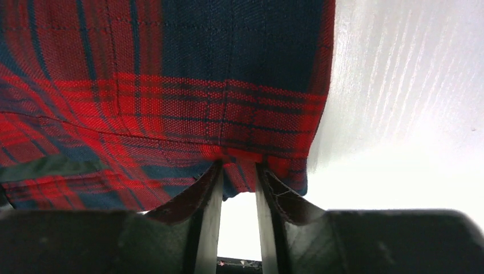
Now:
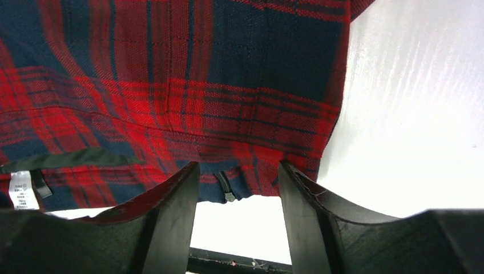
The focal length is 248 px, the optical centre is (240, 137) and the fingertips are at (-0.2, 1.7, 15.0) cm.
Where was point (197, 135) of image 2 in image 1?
[160, 139]
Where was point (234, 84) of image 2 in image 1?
[196, 77]
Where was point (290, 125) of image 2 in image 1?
[267, 125]
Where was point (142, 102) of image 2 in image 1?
[87, 104]
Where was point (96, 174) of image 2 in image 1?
[63, 185]
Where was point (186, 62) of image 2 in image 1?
[133, 51]
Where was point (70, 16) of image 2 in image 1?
out of view
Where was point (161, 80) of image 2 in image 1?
[106, 76]
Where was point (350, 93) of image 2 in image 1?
[332, 77]
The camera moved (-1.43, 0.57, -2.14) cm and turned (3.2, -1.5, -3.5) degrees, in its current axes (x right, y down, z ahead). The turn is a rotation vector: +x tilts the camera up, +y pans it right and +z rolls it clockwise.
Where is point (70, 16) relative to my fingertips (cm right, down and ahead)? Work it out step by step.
Match in image 1: out of view, so can't triangulate
Depth by eye ≈ 13.1 cm
Right of the camera ≈ -9.1 cm
Down from the camera ≈ -6.5 cm
Offset = (right, down, depth) - fingertips = (-9.1, -6.5, 13.1) - (-0.2, 1.7, 15.0) = (-8.9, -8.2, -1.9) cm
Between the fingers? no
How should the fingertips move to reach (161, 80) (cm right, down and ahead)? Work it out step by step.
Match in image 1: (106, 76)
Lens distortion: small
Without the rotation = (106, 76) rotated by (-3.2, 1.5, 3.5) degrees = (119, 84)
Parallax in x = 119 - 161 = -42 px
Pixels from centre = 119 - 240 = -121 px
Depth = (focal length · move right - pixels from centre · move ahead) / parallax = (248 · (-1.43) - (-121) · (-2.14)) / (-42) = (-354.64 - 258.94) / (-42) = -613.58 / (-42) = 14.6 cm
Right of the camera = (x - centre x) · depth / focal length = (161 - 240) · 14.6 / 248 = -4.7 cm
Down from the camera = (y - centre y) · depth / focal length = (80 - 137) · 14.6 / 248 = -3.4 cm
Offset = (right, down, depth) - fingertips = (-4.7, -3.4, 14.6) - (-0.2, 1.7, 15.0) = (-4.5, -5.1, -0.4) cm
Between the fingers? no
